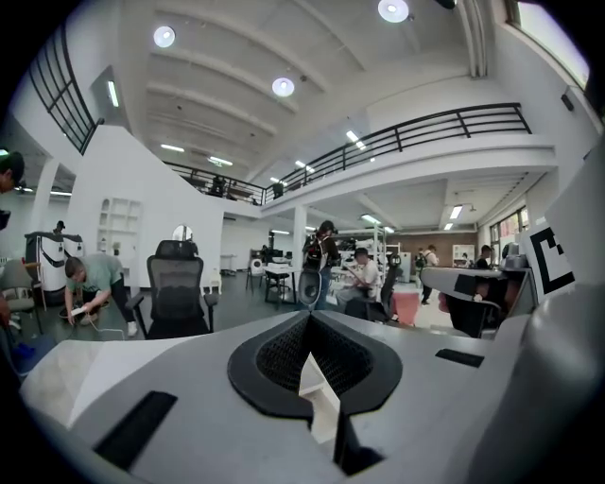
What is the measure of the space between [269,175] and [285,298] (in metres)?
6.32

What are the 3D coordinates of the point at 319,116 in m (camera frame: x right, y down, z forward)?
(0.397, -3.784, 3.531)

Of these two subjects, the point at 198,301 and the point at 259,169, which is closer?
the point at 198,301

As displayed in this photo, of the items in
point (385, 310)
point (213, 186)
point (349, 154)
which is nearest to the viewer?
point (385, 310)

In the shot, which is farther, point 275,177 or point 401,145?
point 275,177

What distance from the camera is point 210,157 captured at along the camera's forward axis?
5.13 m

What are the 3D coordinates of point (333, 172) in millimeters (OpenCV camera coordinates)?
(648, -1691, 3297)

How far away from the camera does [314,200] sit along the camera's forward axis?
326.8cm

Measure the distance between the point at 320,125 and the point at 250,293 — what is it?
5.01 metres

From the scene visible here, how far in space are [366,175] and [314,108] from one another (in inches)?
133.54

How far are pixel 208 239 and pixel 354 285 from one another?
317.6cm

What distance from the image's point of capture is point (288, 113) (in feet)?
13.09

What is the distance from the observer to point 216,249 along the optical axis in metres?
3.01

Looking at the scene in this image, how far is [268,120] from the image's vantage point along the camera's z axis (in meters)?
4.17

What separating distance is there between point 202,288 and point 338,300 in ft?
9.10

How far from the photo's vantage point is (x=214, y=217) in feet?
9.89

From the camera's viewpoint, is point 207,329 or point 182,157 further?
point 182,157

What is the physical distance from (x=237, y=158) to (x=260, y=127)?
2173mm

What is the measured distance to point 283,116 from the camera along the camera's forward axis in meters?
4.08

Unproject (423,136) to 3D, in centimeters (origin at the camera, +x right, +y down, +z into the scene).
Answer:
(205.6, -185.6, 177.0)

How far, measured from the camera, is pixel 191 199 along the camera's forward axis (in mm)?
2583

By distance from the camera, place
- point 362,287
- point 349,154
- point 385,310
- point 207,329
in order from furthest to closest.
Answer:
1. point 349,154
2. point 362,287
3. point 385,310
4. point 207,329

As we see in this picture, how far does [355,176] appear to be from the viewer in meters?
2.47
